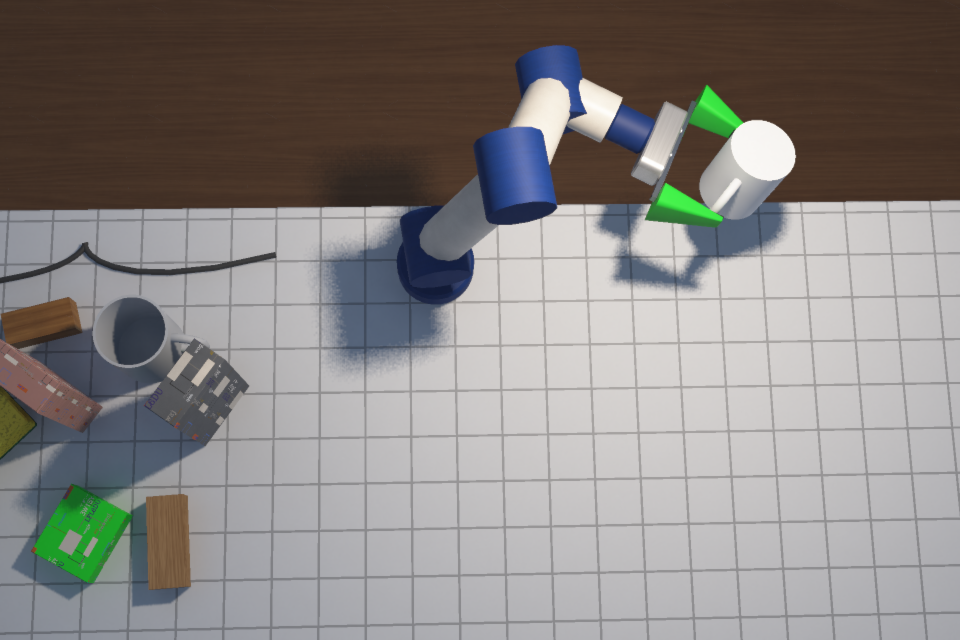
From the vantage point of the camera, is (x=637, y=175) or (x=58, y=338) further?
(x=58, y=338)

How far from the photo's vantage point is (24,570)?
1.43 meters

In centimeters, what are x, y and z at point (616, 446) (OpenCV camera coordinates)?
(15.9, 14.7, 147.6)

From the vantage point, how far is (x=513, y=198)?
46.51 inches

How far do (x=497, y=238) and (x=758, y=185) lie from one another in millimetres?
336

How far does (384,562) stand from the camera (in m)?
1.44

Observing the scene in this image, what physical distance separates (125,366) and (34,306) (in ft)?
0.55

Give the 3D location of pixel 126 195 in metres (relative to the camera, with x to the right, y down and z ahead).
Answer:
(-0.619, -0.218, 2.220)

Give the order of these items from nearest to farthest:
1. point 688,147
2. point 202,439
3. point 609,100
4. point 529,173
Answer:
point 529,173 → point 609,100 → point 202,439 → point 688,147

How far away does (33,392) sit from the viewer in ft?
4.26

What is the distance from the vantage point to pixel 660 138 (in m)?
1.35

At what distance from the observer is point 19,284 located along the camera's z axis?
1494 millimetres

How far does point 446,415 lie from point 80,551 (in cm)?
43.5

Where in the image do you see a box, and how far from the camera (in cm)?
[198, 393], 129.8 cm

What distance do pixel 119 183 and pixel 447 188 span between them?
0.57 meters

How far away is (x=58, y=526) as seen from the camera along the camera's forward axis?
1.41 m

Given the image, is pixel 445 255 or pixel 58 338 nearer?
pixel 445 255

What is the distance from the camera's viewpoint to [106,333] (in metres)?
1.42
